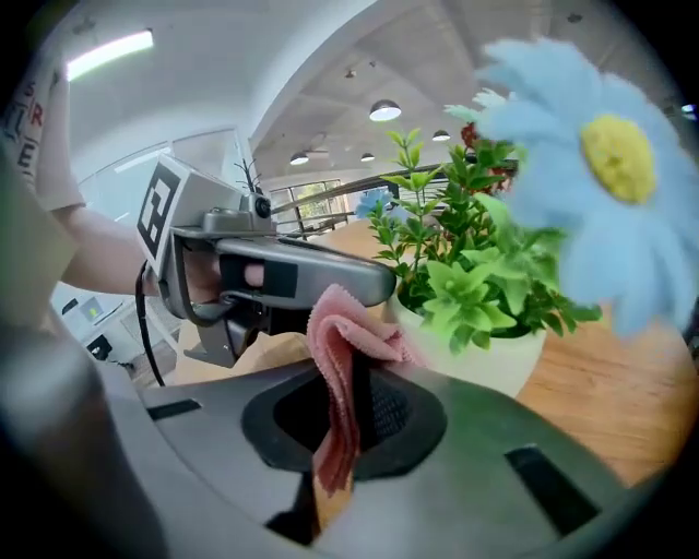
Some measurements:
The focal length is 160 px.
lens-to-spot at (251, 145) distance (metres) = 1.85
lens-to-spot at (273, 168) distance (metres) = 4.04
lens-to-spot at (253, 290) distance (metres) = 0.09
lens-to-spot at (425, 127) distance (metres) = 3.70
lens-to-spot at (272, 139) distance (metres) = 3.33
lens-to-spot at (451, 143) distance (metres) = 3.79
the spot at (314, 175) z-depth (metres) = 5.01
